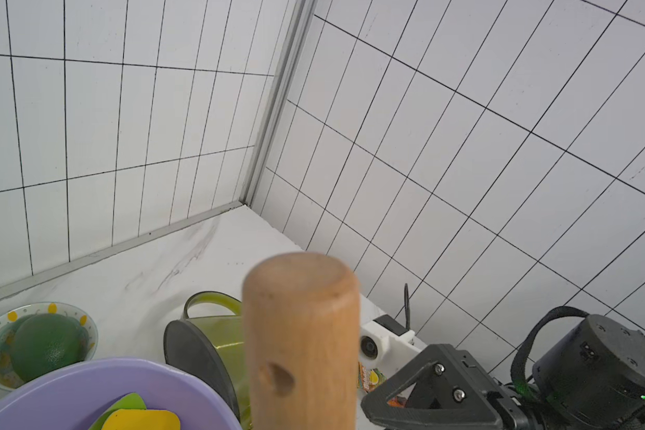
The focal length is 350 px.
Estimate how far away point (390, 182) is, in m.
0.737
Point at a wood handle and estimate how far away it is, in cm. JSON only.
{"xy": [300, 287], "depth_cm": 6.1}
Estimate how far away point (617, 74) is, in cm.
50.9
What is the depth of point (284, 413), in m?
0.065
